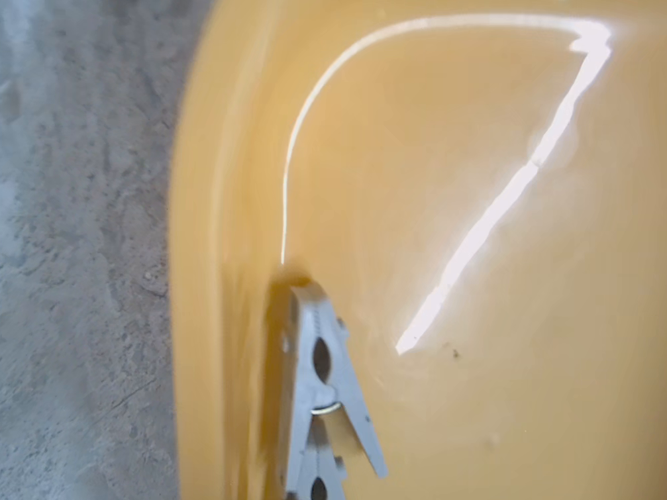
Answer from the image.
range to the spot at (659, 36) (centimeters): 10.8
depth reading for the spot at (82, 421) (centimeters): 11.5
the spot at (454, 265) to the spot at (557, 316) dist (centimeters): 3.1
